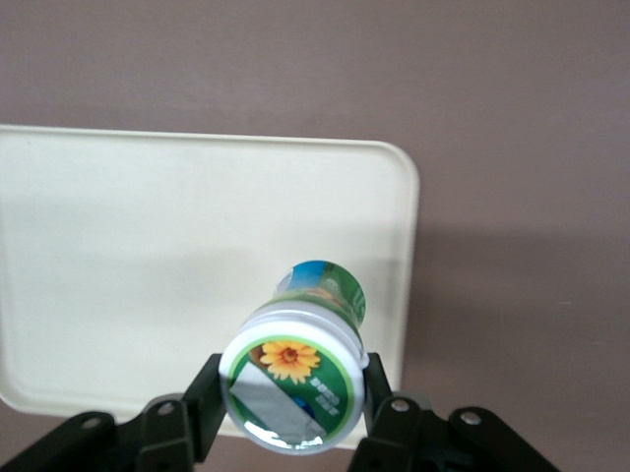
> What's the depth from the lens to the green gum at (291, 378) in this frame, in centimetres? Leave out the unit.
13.3
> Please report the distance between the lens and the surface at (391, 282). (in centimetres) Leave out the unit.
31.7
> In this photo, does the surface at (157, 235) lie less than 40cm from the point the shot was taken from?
Yes.
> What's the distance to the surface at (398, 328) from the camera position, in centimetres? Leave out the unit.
32.4
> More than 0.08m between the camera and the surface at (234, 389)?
Yes.
